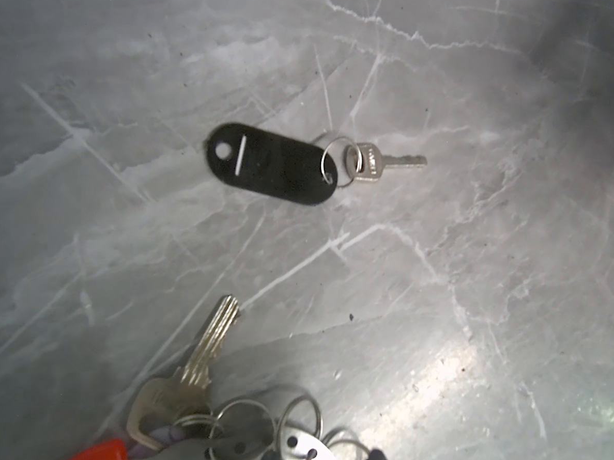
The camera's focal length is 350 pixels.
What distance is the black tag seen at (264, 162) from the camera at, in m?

0.129 meters.

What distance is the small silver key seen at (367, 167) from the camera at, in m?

0.139 meters.

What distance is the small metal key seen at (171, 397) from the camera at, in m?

0.120 meters.

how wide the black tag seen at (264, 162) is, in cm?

2.2 centimeters.

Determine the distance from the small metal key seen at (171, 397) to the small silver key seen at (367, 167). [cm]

10.7 centimeters.

